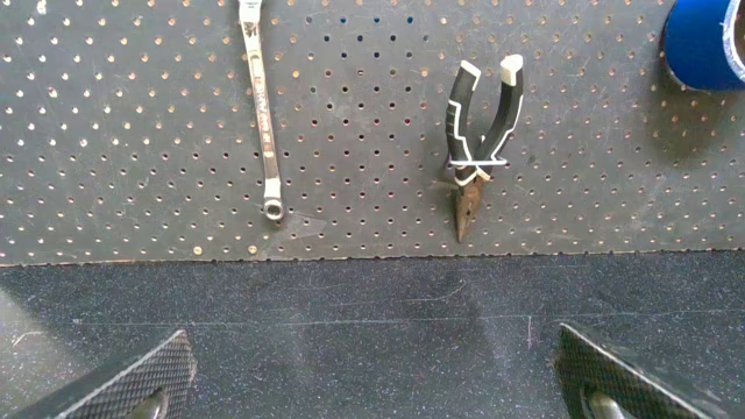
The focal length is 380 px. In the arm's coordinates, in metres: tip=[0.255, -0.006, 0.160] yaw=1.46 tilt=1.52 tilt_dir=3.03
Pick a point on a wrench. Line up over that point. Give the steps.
Wrench: pixel (262, 111)
Where the gripper would land: below the picture
Gap right in the picture ~ -0.097 m
Gap up in the picture ~ 0.230 m
Picture right, in the arm's axes = (cos(yaw), sin(yaw)) = (cos(1.46), sin(1.46)) = (0.111, 0.994)
Picture up, in the arm's axes = (-sin(yaw), cos(yaw)) = (-0.994, 0.111)
Move = gap right * picture right + gap up * picture up = -0.097 * (0.111, 0.994) + 0.230 * (-0.994, 0.111) = (-0.239, -0.071) m
Goal = tip + move = (0.255, -0.006) + (-0.239, -0.071) = (0.016, -0.077) m
Distance to move = sqrt((-0.239)**2 + (-0.071)**2) = 0.249 m
Lined up to begin with (within 0.02 m)? 0.249 >= 0.02, so no
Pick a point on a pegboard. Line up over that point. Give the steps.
Pegboard: pixel (116, 175)
Where the gripper would land: below the picture
Gap right in the picture ~ -0.232 m
Gap up in the picture ~ 0.221 m
Picture right, in the arm's axes = (cos(yaw), sin(yaw)) = (cos(1.46), sin(1.46)) = (0.111, 0.994)
Picture up, in the arm's axes = (-sin(yaw), cos(yaw)) = (-0.994, 0.111)
Move = gap right * picture right + gap up * picture up = -0.232 * (0.111, 0.994) + 0.221 * (-0.994, 0.111) = (-0.245, -0.206) m
Goal = tip + move = (0.255, -0.006) + (-0.245, -0.206) = (0.010, -0.212) m
Distance to move = sqrt((-0.245)**2 + (-0.206)**2) = 0.320 m
Lined up to begin with (within 0.02 m)? 0.320 >= 0.02, so no
